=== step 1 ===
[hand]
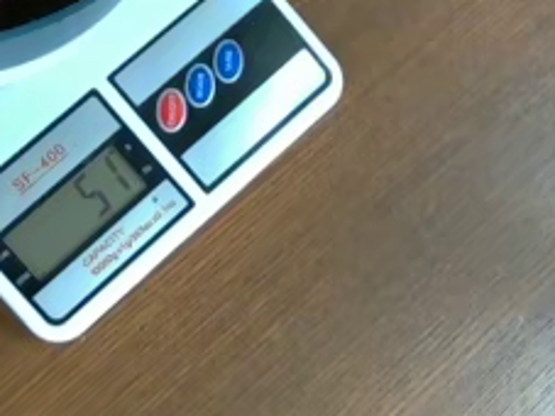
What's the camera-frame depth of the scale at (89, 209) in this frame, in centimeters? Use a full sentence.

The camera sees the scale at (89, 209) at a depth of 27.9 cm.

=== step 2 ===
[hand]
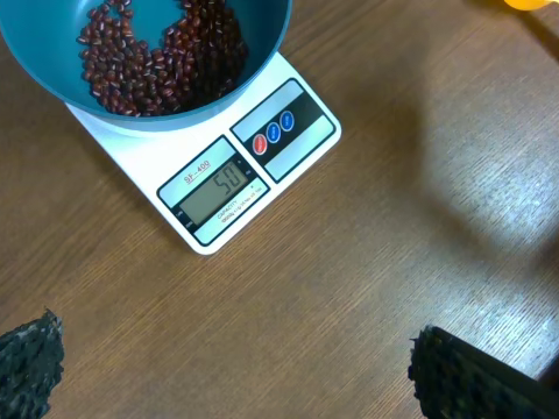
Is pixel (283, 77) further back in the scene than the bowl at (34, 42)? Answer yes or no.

Yes.

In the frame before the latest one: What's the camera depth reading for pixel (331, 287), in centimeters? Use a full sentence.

The scene depth at pixel (331, 287) is 31.4 cm.

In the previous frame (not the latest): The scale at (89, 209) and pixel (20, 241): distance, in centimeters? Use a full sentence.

Taking depth into account, the scale at (89, 209) and pixel (20, 241) are 2.7 cm apart.

